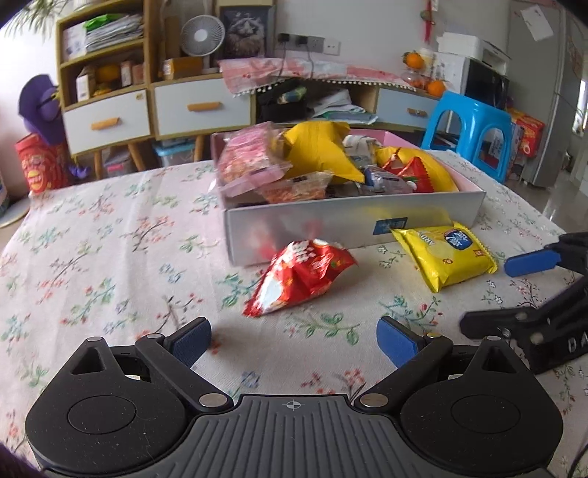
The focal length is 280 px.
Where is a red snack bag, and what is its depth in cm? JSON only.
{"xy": [300, 276], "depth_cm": 15.5}
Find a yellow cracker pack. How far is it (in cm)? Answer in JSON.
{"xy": [443, 254], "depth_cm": 17.9}
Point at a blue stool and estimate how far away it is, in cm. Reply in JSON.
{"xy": [474, 129], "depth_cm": 82.0}
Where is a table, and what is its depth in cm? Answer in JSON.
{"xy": [110, 235], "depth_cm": 21.7}
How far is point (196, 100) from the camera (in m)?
0.841
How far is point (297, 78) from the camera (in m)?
0.904
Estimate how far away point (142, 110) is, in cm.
78.8
